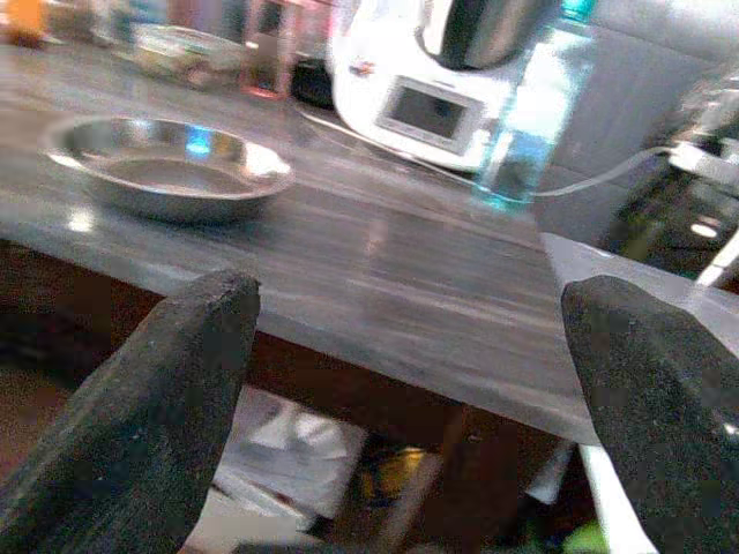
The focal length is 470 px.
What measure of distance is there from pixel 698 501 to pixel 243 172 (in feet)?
1.180

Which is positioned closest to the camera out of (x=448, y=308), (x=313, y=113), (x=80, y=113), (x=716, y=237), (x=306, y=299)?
(x=306, y=299)

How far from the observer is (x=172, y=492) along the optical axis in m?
0.066

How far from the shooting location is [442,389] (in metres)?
0.254

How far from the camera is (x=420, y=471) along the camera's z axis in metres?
0.343

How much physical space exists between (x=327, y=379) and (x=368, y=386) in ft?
0.082

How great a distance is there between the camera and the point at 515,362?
27.0 centimetres

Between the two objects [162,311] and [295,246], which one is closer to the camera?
[162,311]

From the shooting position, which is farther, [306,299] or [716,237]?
[716,237]

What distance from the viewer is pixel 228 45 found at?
685 mm

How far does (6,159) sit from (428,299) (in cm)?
30.0

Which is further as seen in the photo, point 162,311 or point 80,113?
point 80,113

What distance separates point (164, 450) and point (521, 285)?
342mm

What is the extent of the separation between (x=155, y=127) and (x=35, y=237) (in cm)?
13.5

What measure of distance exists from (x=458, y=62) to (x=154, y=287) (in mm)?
513

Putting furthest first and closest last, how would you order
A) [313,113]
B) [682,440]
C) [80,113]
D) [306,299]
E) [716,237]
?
[313,113], [716,237], [80,113], [306,299], [682,440]

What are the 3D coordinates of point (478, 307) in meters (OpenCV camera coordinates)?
(0.073, 0.027, 0.316)

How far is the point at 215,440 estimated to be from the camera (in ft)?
0.258

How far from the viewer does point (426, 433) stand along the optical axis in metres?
0.296

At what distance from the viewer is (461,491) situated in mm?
312

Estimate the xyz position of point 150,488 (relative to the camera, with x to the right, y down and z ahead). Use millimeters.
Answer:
(-29, 29, 61)

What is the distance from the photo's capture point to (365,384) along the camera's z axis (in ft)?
0.895

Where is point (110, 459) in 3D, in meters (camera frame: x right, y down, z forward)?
(-0.031, 0.023, 0.055)
